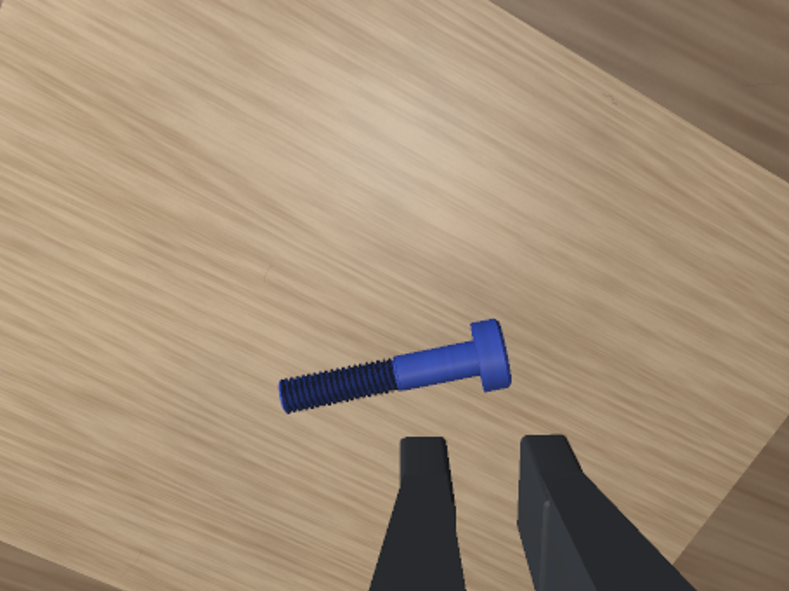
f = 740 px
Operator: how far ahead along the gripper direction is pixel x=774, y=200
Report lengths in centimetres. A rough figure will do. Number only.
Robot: 11
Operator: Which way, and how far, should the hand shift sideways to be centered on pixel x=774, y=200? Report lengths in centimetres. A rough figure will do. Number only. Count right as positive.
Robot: 10
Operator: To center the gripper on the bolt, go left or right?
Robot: left
